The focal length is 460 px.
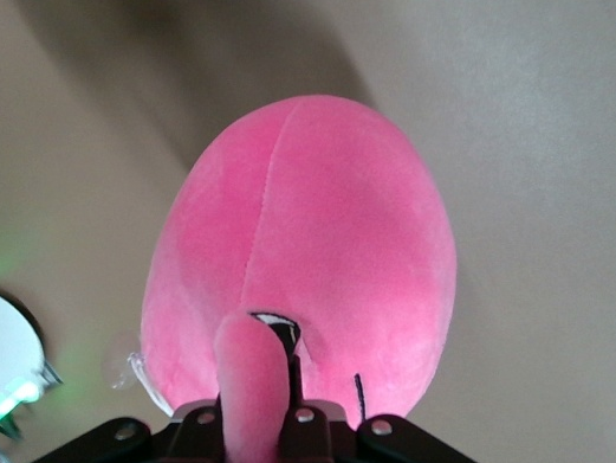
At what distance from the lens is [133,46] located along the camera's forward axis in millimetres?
390

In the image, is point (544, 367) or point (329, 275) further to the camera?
point (544, 367)

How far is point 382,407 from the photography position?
0.606 ft

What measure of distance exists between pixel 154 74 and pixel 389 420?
0.372 metres

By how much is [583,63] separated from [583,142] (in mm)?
59

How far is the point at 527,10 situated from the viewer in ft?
1.066

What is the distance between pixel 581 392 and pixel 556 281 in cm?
12.3

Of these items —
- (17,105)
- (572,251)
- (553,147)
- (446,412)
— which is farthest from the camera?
(446,412)

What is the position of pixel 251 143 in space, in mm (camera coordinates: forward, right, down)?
(198, -25, -38)

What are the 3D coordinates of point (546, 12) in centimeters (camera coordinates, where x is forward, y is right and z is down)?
(32.3, 17.1, -15.7)

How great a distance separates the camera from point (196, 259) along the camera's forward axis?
0.179m

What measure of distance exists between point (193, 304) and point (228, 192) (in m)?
0.049

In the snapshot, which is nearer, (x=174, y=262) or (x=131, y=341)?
(x=174, y=262)

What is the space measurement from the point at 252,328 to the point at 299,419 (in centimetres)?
2.8

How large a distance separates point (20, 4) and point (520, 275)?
0.507m

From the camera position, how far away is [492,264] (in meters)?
0.407

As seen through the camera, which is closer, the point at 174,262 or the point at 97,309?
the point at 174,262

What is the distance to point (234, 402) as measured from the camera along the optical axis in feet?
0.382

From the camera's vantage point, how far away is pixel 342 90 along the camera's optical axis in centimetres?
37.2

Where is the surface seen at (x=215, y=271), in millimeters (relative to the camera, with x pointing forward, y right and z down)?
(172, -35, 15)

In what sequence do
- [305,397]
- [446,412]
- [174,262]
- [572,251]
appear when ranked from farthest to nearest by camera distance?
[446,412] > [572,251] > [174,262] > [305,397]

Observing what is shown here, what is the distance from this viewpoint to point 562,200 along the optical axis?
1.228 ft

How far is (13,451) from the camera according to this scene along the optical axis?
0.660 m
